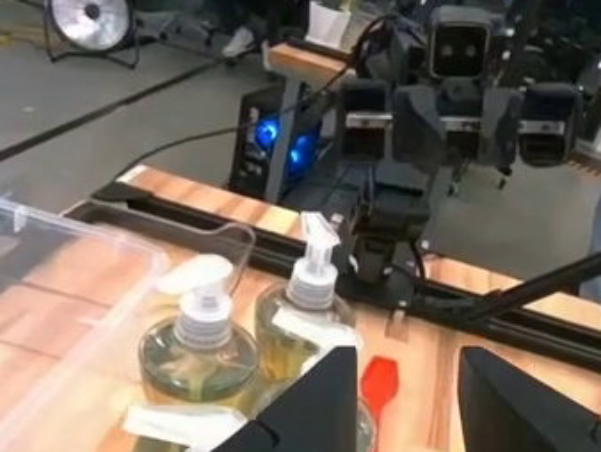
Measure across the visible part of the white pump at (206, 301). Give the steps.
Physical span ≈ 2.4 cm
Opposite edges: (180, 301), (230, 301)
Span in the image = 230 - 180 = 50 px
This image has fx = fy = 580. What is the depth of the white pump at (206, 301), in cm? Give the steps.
Depth = focal length · physical span / span in the image = 580 · 2.4 / 50 = 27.8 cm
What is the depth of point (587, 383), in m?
0.711
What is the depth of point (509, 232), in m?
3.109
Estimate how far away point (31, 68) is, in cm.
370.5
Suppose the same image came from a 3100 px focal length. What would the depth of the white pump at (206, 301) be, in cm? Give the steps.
Depth = focal length · physical span / span in the image = 3100 · 2.4 / 50 = 148.8 cm
